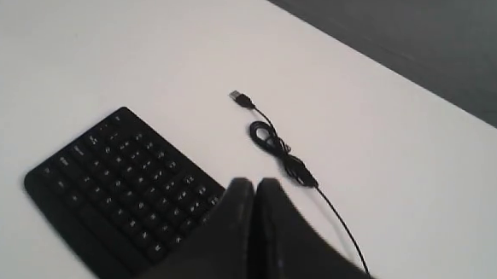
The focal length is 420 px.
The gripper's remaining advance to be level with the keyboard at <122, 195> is 295 mm.
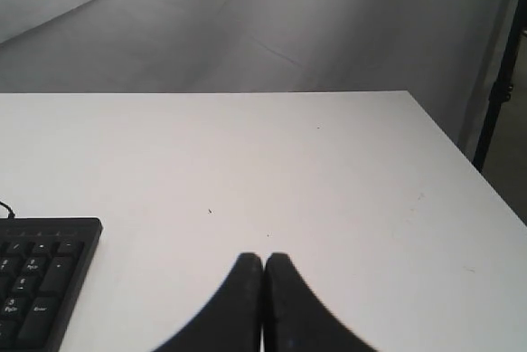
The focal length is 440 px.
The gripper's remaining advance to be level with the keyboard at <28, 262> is 196 mm.
